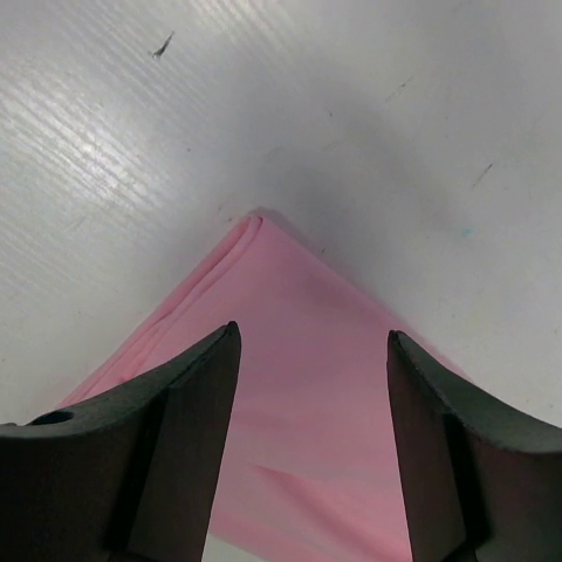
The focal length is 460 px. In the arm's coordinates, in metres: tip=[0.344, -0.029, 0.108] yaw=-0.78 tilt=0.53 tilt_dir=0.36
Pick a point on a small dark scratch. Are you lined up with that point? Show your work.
Small dark scratch: pixel (409, 81)
Spot straight below the gripper: (276, 244)
Error right in the image ~ 0.065 m
Error up in the image ~ 0.078 m
Image right, in the arm's axes = (cos(yaw), sin(yaw)) = (cos(-0.78), sin(-0.78)) = (0.711, -0.703)
Image up, in the arm's axes = (-sin(yaw), cos(yaw)) = (0.703, 0.711)
Move = error right * image right + error up * image up = 0.065 * (0.711, -0.703) + 0.078 * (0.703, 0.711) = (0.101, 0.010) m
New position = tip + move = (0.344, -0.029) + (0.101, 0.010) = (0.445, -0.019) m
Distance to move = sqrt(0.101**2 + 0.010**2) = 0.101 m
Lined up (within 0.02 m)? 0.101 >= 0.02, so no
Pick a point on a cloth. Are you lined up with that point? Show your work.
Cloth: pixel (310, 492)
Spot straight below the gripper: (276, 244)
Error right in the image ~ 0.017 m
Error up in the image ~ -0.183 m
Image right, in the arm's axes = (cos(yaw), sin(yaw)) = (cos(-0.78), sin(-0.78)) = (0.711, -0.703)
Image up, in the arm's axes = (-sin(yaw), cos(yaw)) = (0.703, 0.711)
Move = error right * image right + error up * image up = 0.017 * (0.711, -0.703) + (-0.183) * (0.703, 0.711) = (-0.117, -0.142) m
New position = tip + move = (0.344, -0.029) + (-0.117, -0.142) = (0.227, -0.171) m
Distance to move = sqrt((-0.117)**2 + (-0.142)**2) = 0.184 m
Lined up (within 0.02 m)? 0.184 >= 0.02, so no
